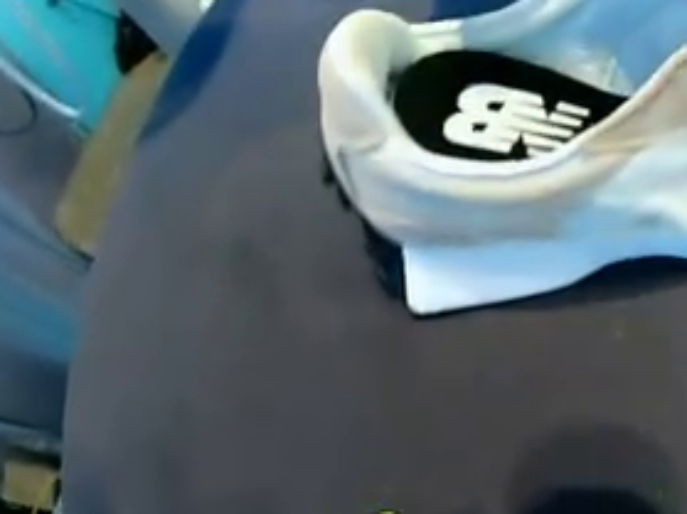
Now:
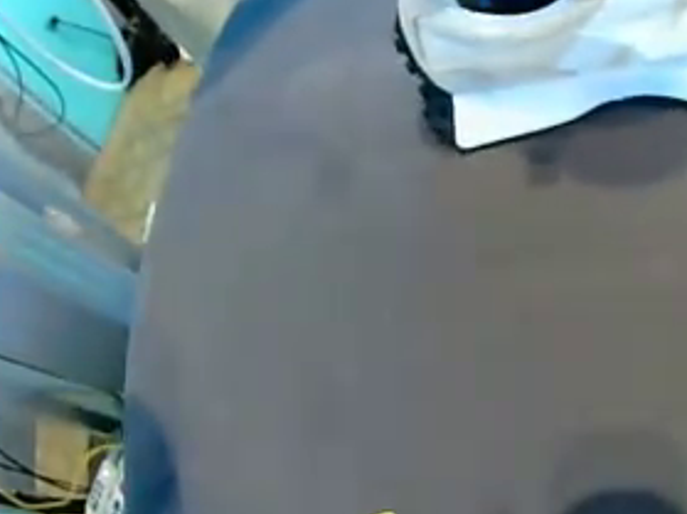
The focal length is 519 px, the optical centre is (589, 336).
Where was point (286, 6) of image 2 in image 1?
[244, 44]
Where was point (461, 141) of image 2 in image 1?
[416, 304]
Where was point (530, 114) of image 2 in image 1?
[515, 277]
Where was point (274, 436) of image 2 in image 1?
out of view
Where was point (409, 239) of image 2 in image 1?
[355, 432]
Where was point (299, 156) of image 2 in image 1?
[231, 273]
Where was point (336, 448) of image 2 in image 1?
out of view
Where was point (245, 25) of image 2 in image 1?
[198, 63]
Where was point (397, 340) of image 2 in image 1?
out of view
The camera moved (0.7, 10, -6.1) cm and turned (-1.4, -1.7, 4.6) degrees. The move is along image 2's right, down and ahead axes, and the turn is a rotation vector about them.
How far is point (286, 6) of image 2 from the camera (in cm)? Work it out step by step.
In image 1: (244, 44)
Lens distortion: too large to triangulate
Estimated depth: about 36.2 cm
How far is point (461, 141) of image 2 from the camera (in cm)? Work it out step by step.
In image 1: (416, 304)
Lens distortion: too large to triangulate
Estimated depth: about 28.2 cm
